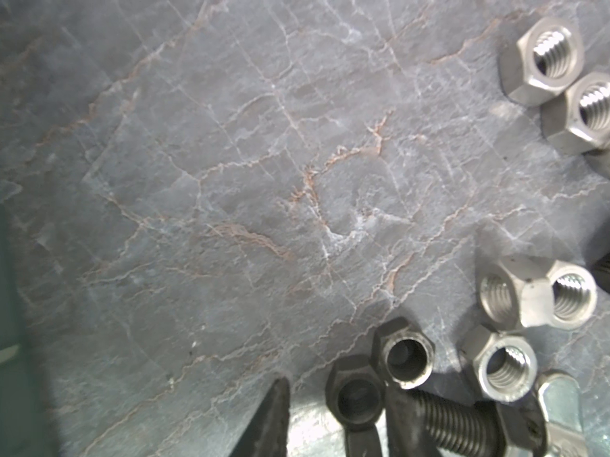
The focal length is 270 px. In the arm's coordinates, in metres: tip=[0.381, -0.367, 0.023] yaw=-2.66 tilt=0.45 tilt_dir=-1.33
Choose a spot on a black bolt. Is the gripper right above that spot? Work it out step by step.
Black bolt: pixel (452, 422)
Spot straight below the gripper: (335, 391)
Error right in the picture ≈ 0.041 m
Error up in the picture ≈ -0.010 m
Picture right, in the arm's axes = (cos(yaw), sin(yaw)) = (cos(-2.66), sin(-2.66)) = (-0.886, -0.463)
Picture up, in the arm's axes = (-sin(yaw), cos(yaw)) = (0.463, -0.886)
Move = error right × picture right + error up × picture up = 0.041 × (-0.886, -0.463) + (-0.010) × (0.463, -0.886) = (-0.041, -0.010) m
Target = tip + move = (0.381, -0.367) + (-0.041, -0.010) = (0.340, -0.377) m
Distance to move = √((-0.041)² + (-0.010)²) = 0.042 m
Lined up (within 0.02 m)? 0.042 ≥ 0.02, so no
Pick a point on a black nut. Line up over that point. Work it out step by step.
Black nut: pixel (356, 399)
Spot straight below the gripper: (335, 391)
Error right in the picture ≈ 0.008 m
Error up in the picture ≈ -0.004 m
Picture right, in the arm's axes = (cos(yaw), sin(yaw)) = (cos(-2.66), sin(-2.66)) = (-0.886, -0.463)
Picture up, in the arm's axes = (-sin(yaw), cos(yaw)) = (0.463, -0.886)
Move = error right × picture right + error up × picture up = 0.008 × (-0.886, -0.463) + (-0.004) × (0.463, -0.886) = (-0.009, 0.000) m
Target = tip + move = (0.381, -0.367) + (-0.009, 0.000) = (0.372, -0.367) m
Distance to move = √((-0.009)² + 0.000²) = 0.009 m
Lined up before moving (within 0.02 m)? 0.009 < 0.02, so yes
